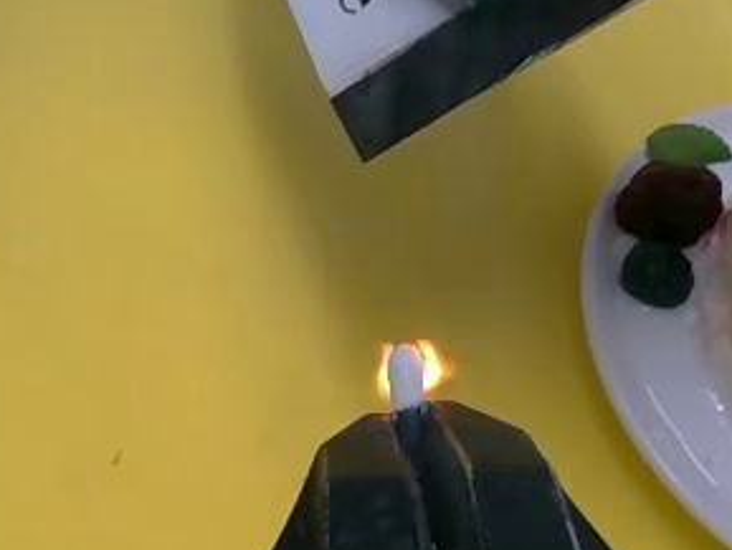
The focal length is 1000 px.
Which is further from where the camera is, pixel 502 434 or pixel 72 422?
pixel 72 422

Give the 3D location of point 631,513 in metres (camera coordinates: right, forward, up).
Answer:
(0.052, 0.192, -0.046)

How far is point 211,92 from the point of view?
0.223 m

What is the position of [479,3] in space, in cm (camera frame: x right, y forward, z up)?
(1.5, 13.4, 3.6)

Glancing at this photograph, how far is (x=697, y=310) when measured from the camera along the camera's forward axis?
0.194 m

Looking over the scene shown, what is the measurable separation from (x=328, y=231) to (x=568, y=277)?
0.174ft

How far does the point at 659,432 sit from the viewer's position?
0.188 m

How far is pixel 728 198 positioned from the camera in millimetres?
206

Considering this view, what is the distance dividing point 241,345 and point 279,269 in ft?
0.062

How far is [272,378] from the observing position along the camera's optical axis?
0.192 metres

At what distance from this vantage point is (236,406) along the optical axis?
187mm

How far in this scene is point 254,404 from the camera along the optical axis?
18.8 cm

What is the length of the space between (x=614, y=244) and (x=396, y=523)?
14.3 cm

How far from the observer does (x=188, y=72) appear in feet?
0.738

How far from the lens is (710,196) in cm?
19.9

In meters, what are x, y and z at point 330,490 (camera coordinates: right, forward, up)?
(-0.003, 0.075, -0.016)

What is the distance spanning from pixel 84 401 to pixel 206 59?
0.285 feet

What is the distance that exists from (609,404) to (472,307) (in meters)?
0.034

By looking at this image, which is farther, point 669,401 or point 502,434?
point 669,401
